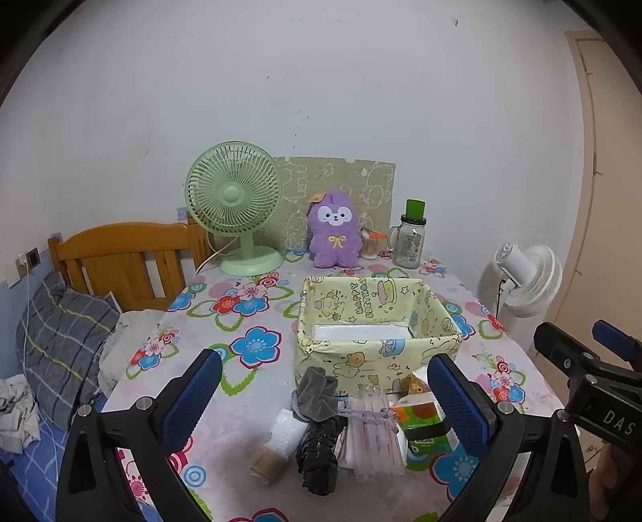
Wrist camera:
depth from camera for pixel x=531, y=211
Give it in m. 0.74 meters
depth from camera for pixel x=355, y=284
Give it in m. 0.38 meters
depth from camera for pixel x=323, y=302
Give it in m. 0.39 meters
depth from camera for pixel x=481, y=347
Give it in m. 0.37 meters
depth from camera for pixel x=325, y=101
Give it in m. 0.57 meters
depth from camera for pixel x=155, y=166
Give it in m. 0.60 meters
